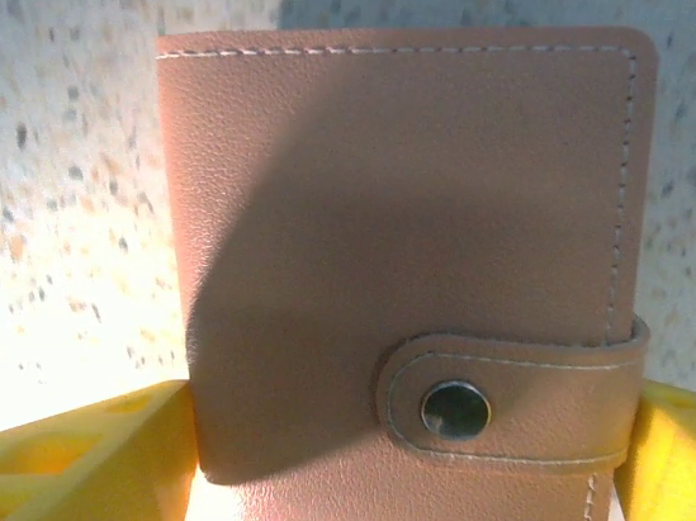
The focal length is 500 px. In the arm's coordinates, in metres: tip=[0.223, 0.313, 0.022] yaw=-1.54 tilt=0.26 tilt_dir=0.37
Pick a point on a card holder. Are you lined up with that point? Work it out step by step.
Card holder: at (407, 230)
Where the gripper would land: (402, 406)
Offset right in the picture: about 0.002 m
Offset up in the picture: about 0.037 m
Picture right, in the arm's axes = (cos(yaw), sin(yaw)) = (cos(-1.54), sin(-1.54)) = (0.031, -1.000)
Picture up, in the arm's axes = (-sin(yaw), cos(yaw)) = (1.000, 0.031)
Move = offset right * picture right + offset up * picture up = 0.002 * (0.031, -1.000) + 0.037 * (1.000, 0.031) = (0.037, -0.001) m
Goal = tip + move = (0.223, 0.313) + (0.037, -0.001) = (0.260, 0.312) m
Length of the move = sqrt(0.037^2 + (-0.001)^2) = 0.037 m
Lined up (within 0.02 m)? 0.037 >= 0.02, so no
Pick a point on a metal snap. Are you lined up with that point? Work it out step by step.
Metal snap: at (455, 408)
Where the gripper would land: (402, 406)
Offset right in the picture: about 0.009 m
Offset up in the picture: about 0.012 m
Picture right, in the arm's axes = (cos(yaw), sin(yaw)) = (cos(-1.54), sin(-1.54)) = (0.031, -1.000)
Picture up, in the arm's axes = (-sin(yaw), cos(yaw)) = (1.000, 0.031)
Move = offset right * picture right + offset up * picture up = 0.009 * (0.031, -1.000) + 0.012 * (1.000, 0.031) = (0.012, -0.009) m
Goal = tip + move = (0.223, 0.313) + (0.012, -0.009) = (0.235, 0.304) m
Length of the move = sqrt(0.012^2 + (-0.009)^2) = 0.015 m
Lined up (within 0.02 m)? 0.015 < 0.02, so yes
